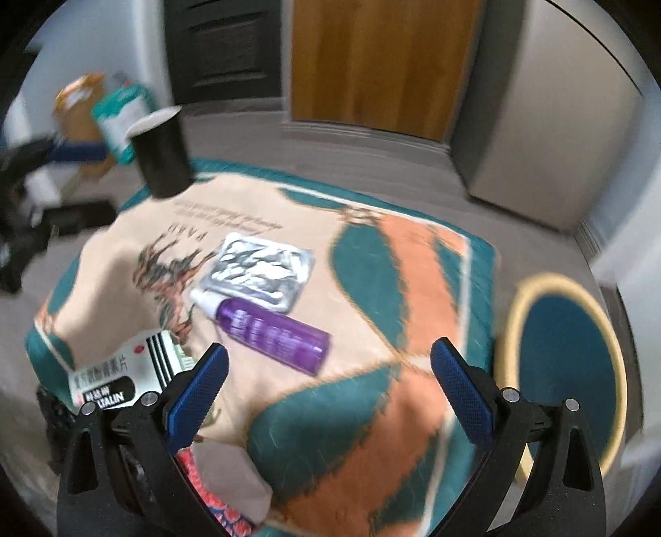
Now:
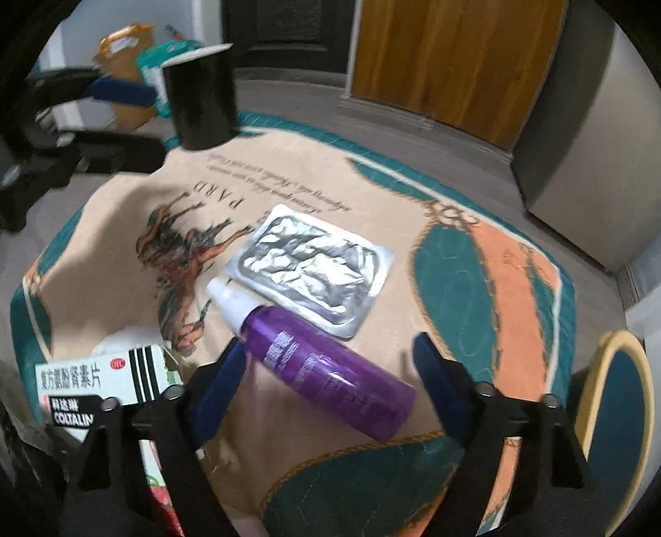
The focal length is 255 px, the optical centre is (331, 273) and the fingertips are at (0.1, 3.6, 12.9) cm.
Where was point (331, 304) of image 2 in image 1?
[272, 292]
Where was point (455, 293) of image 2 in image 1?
[366, 272]
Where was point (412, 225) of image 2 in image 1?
[329, 229]
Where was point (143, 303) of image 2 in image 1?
[147, 316]
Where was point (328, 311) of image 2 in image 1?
[270, 297]
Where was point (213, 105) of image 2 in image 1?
[171, 161]
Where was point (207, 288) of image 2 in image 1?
[190, 297]
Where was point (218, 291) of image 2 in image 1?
[197, 297]
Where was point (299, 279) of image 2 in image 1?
[249, 280]
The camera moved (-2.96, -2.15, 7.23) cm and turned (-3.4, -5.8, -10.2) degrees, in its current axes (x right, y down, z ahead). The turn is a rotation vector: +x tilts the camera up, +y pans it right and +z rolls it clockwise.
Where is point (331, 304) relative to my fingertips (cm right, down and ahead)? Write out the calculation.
Same point in image 1: (272, 292)
Lens distortion: small
With the camera's turn undone = (272, 292) rotated by (3.4, 5.8, 10.2) degrees = (298, 268)
Shift in y = 268 - 304 = -36 px
Pixels from centre = 268 - 273 = -5 px
Depth = (focal length · move down - pixels from centre · move ahead) / shift = (255 · (-2.15) - (-5) · 7.23) / (-36) = (-548.25 - (-36.15)) / (-36) = -512.1 / (-36) = 14.2 cm
Right of the camera = (x - centre x) · depth / focal length = (331 - 331) · 14.2 / 255 = 0.0 cm
Down from the camera = (y - centre y) · depth / focal length = (304 - 273) · 14.2 / 255 = 1.7 cm
From the fingertips = (right, down, depth) - fingertips = (0.0, 1.7, 14.2) - (0.1, 3.6, 12.9) = (-0.1, -1.9, 1.3) cm
Is that point where the fingertips would close? no
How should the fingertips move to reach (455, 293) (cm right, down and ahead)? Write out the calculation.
Same point in image 1: (366, 272)
Lens distortion: too large to triangulate
Estimated depth ≈ 16.2 cm
Right of the camera ≈ 8.7 cm
Down from the camera ≈ 1.4 cm
From the fingertips = (right, down, depth) - fingertips = (8.7, 1.4, 16.2) - (0.1, 3.6, 12.9) = (8.6, -2.2, 3.3) cm
Is that point where the fingertips would close? no
